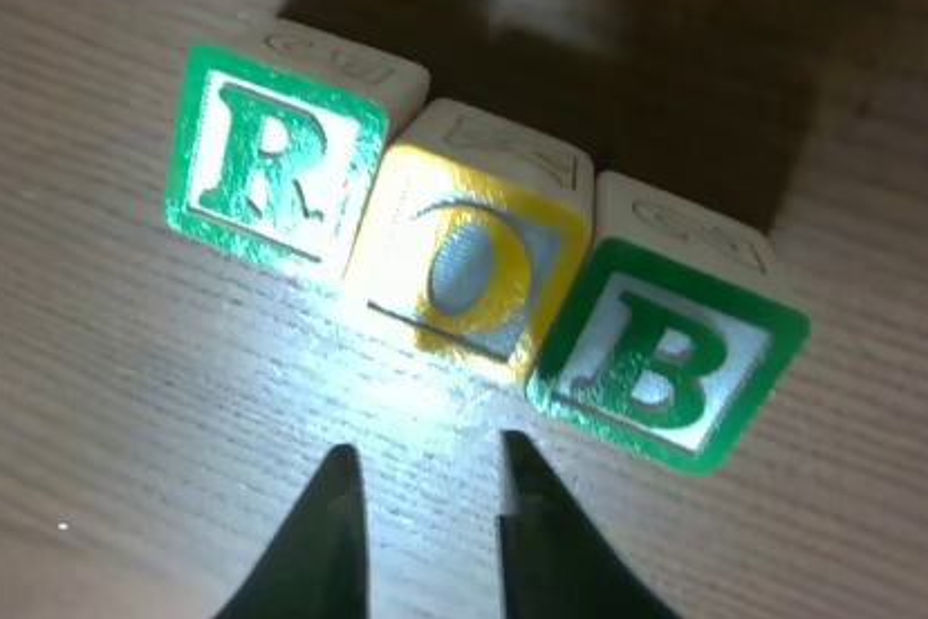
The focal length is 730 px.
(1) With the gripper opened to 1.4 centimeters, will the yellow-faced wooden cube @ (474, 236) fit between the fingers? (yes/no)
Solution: No.
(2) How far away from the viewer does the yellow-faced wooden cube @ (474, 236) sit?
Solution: It's 10.0 centimeters away.
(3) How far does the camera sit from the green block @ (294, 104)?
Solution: Depth: 10.0 centimeters.
